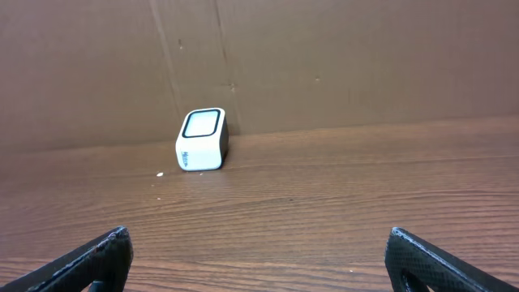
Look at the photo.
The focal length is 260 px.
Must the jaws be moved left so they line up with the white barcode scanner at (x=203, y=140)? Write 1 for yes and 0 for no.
1
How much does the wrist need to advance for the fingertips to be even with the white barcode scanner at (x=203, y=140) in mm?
387 mm
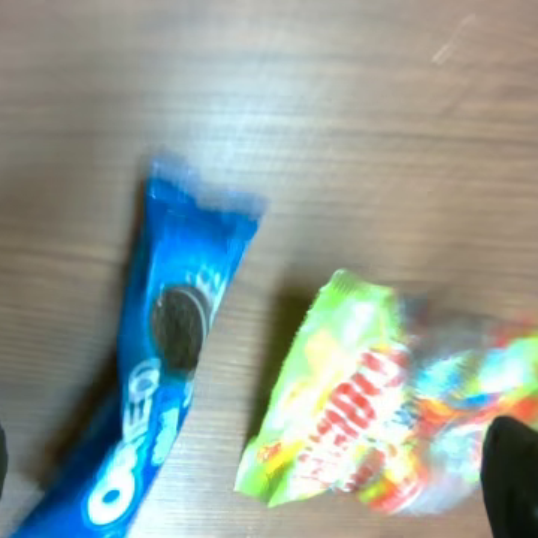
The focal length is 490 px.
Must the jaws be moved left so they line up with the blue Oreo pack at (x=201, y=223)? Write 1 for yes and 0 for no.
1
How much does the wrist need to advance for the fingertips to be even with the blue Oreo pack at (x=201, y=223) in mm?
137 mm
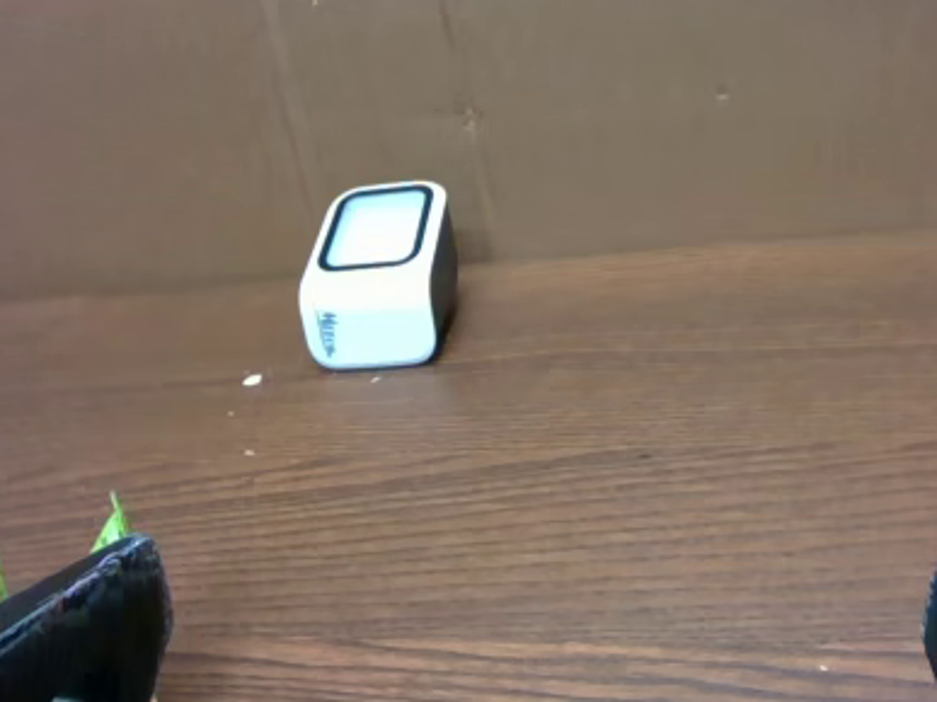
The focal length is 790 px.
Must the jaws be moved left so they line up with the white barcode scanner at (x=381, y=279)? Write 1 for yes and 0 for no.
1
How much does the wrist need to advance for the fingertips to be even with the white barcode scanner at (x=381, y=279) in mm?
387 mm
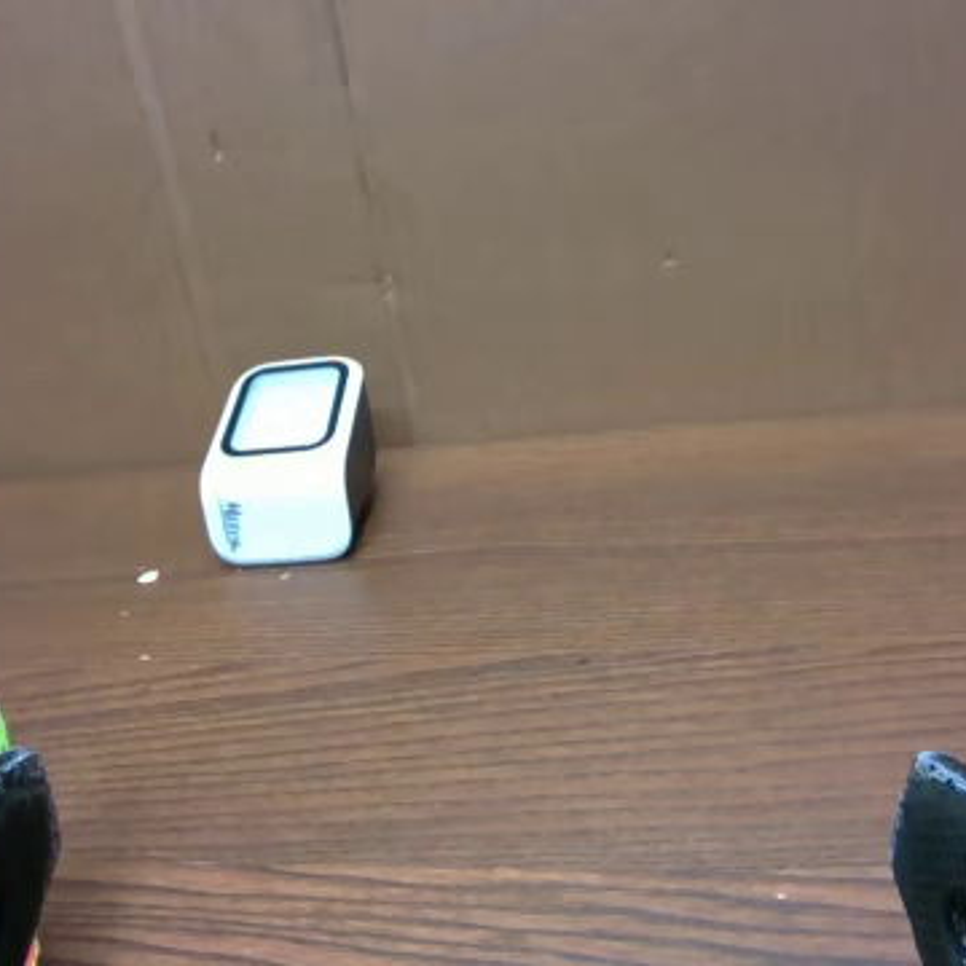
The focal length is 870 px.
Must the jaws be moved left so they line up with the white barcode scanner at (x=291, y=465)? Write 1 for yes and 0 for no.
1
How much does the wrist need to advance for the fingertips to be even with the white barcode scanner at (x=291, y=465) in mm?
387 mm
